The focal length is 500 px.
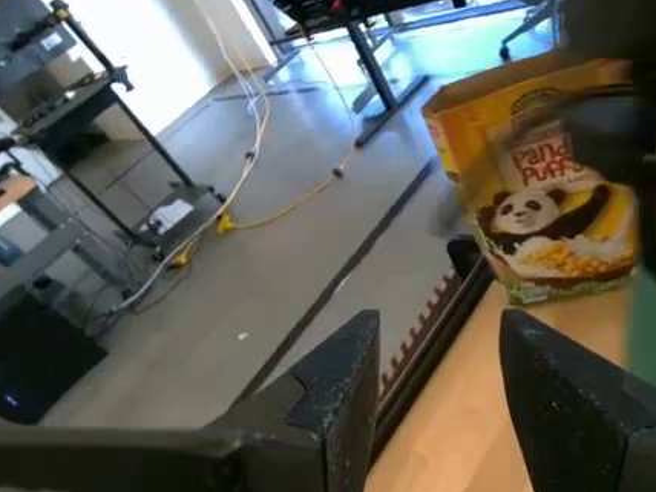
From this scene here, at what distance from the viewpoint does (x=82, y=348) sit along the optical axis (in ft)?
8.95

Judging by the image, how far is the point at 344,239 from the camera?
7.797ft

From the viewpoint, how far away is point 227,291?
2.58 meters

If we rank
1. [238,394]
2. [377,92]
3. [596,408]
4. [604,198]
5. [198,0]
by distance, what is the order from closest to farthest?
1. [596,408]
2. [604,198]
3. [238,394]
4. [377,92]
5. [198,0]

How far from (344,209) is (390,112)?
34.52 inches

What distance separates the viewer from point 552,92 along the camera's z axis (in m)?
0.38

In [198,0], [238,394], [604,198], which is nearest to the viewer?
[604,198]

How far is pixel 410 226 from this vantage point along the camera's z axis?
219.0cm

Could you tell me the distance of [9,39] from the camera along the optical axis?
251.6 centimetres

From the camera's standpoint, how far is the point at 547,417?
77mm

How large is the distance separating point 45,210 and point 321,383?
3193 millimetres

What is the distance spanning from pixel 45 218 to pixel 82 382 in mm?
913

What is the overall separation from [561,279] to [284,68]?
465.1 cm

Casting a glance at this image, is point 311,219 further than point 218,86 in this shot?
No

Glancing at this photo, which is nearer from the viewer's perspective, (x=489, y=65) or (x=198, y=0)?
(x=489, y=65)

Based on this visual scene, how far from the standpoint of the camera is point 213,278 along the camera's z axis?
275.7 cm

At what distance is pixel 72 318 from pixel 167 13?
299.9 centimetres

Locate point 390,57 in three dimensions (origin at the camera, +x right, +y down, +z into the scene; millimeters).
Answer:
(488, -1461, 3791)

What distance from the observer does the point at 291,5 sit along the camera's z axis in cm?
236.4

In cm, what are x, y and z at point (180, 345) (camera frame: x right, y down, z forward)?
(-68.7, 47.1, 245.9)

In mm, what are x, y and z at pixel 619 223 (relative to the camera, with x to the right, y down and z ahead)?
(284, -22, 449)

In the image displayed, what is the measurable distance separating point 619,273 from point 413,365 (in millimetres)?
244
